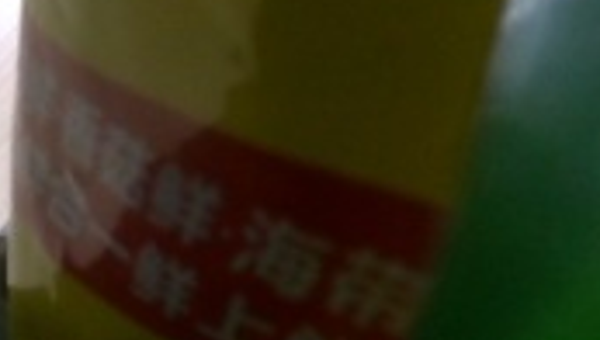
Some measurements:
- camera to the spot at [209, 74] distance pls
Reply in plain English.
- About 0.05 meters.
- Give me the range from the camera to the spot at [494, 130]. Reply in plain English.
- Estimated at 0.05 meters.
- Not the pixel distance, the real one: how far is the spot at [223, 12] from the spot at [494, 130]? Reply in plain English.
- Best guess: 0.02 meters.
